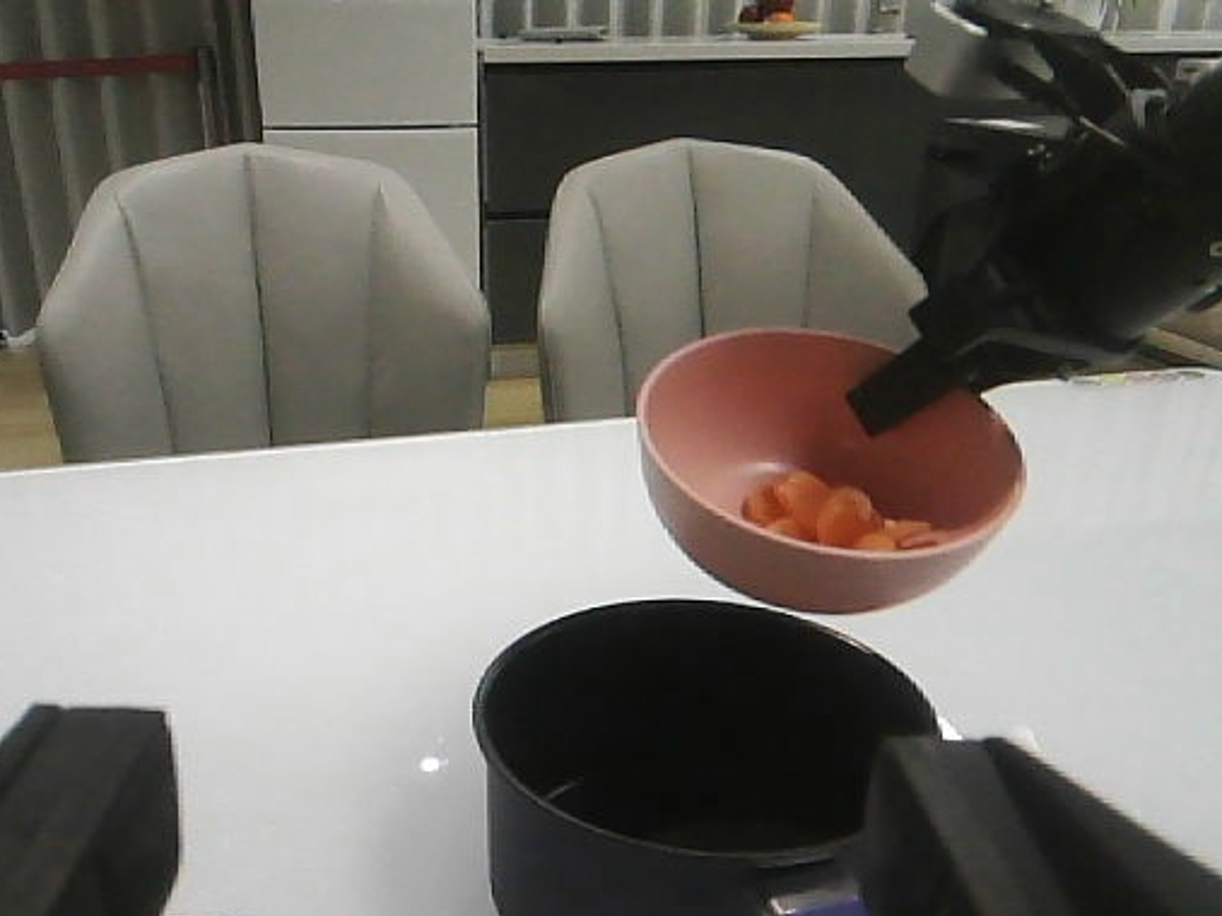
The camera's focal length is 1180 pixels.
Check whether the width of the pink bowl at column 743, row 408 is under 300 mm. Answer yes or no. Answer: yes
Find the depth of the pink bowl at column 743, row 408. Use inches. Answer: 18.3
